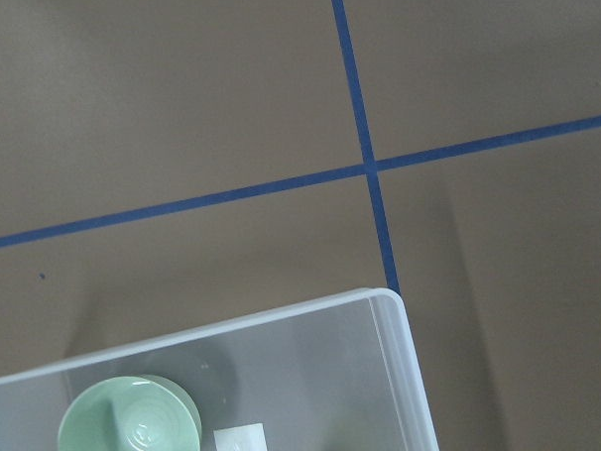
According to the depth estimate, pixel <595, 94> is 397 mm from the camera.
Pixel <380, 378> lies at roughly 401 mm from the camera.
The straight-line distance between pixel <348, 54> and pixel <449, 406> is 321 mm.
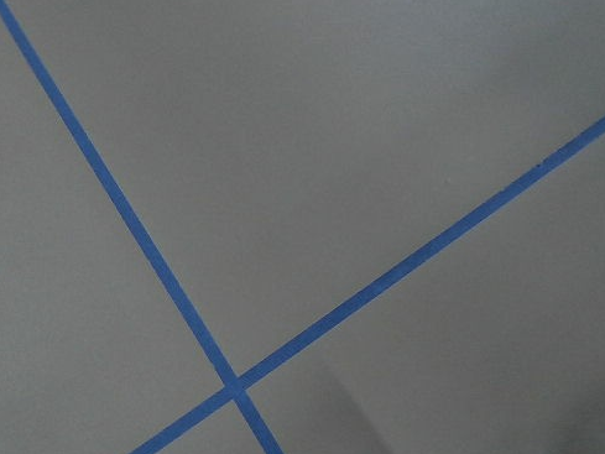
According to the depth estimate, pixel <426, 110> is 427 mm from the camera.
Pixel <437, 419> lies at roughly 372 mm from the camera.
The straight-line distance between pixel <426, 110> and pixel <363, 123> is 48 mm.
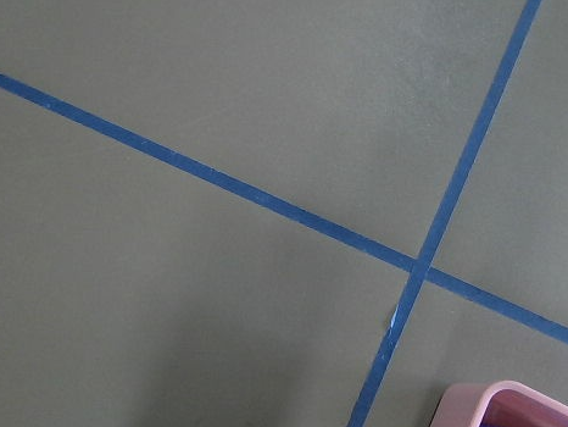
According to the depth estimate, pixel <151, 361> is 381 mm from the camera.
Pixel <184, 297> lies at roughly 388 mm from the camera.
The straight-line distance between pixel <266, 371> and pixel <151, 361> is 76 mm.
